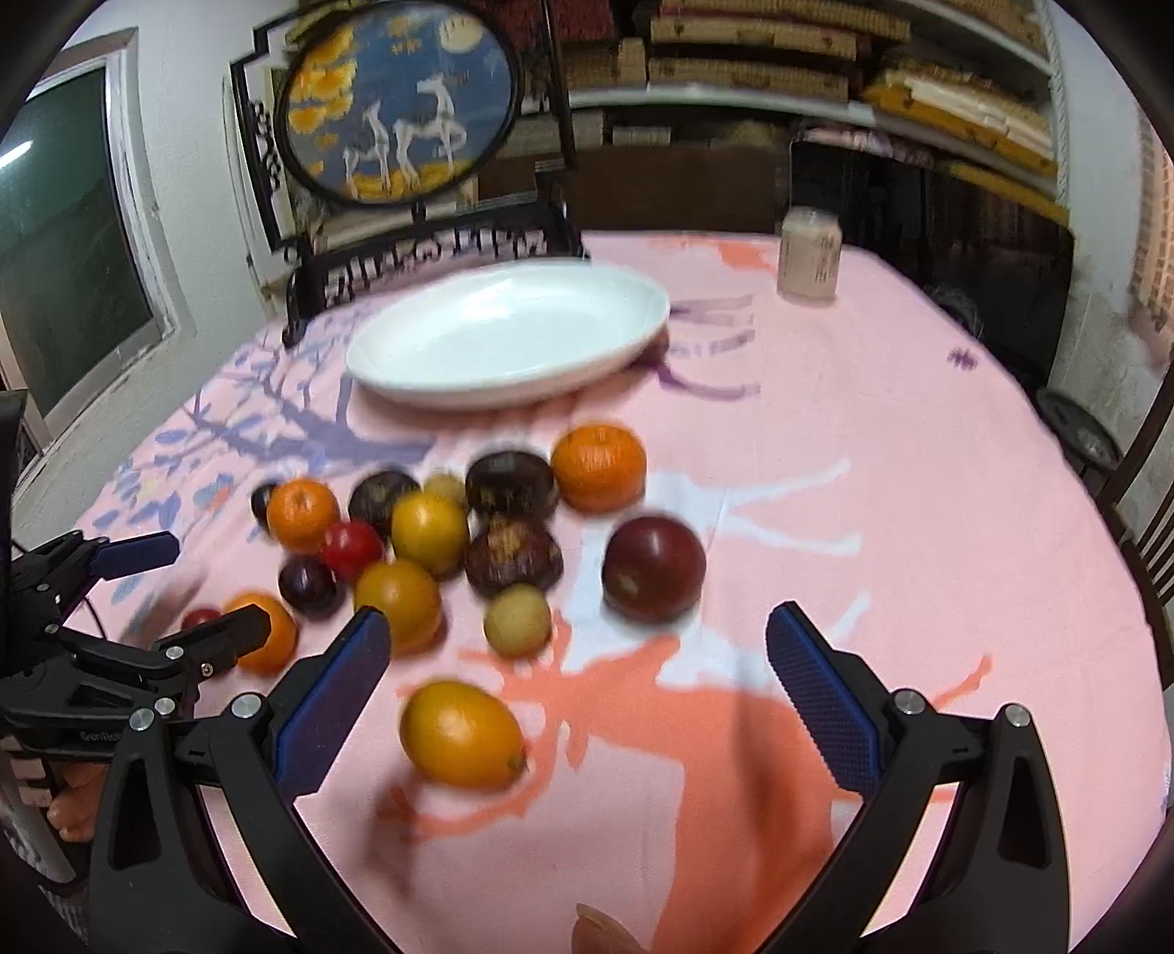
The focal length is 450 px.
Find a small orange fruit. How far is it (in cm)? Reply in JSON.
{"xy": [601, 461], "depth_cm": 19.7}
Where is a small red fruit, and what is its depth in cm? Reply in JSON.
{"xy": [352, 544], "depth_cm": 17.5}
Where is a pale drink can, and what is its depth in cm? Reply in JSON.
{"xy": [813, 240], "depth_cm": 34.5}
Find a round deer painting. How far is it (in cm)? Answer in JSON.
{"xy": [389, 114], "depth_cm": 36.3}
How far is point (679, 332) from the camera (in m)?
0.34
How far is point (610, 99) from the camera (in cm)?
86.5
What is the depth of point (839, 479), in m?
0.21
